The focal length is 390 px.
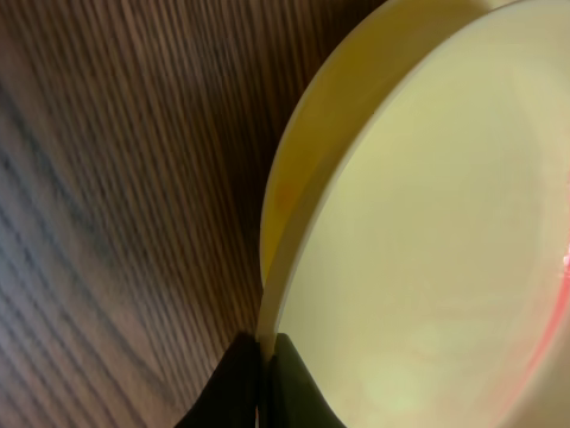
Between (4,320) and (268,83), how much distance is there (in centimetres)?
12.7

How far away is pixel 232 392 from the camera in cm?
6.4

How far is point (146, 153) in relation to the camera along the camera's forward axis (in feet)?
0.434

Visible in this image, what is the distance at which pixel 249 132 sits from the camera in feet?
0.471

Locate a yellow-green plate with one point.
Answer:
[296,178]

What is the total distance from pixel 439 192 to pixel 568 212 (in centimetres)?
6.5

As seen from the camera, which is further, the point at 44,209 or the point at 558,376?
the point at 558,376

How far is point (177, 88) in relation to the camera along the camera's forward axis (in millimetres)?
130

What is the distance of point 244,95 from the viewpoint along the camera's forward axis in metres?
0.139

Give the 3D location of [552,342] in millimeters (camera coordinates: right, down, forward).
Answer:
(112, 54, 167)

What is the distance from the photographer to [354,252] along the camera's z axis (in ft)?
0.417

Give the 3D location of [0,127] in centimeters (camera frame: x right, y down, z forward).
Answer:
(-8.9, -2.7, 11.5)

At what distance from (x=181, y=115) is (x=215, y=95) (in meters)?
0.014

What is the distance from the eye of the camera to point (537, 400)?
164 millimetres

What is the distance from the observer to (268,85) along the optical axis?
14.1cm

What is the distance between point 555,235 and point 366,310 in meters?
0.091

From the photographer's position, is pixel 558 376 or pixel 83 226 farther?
pixel 558 376
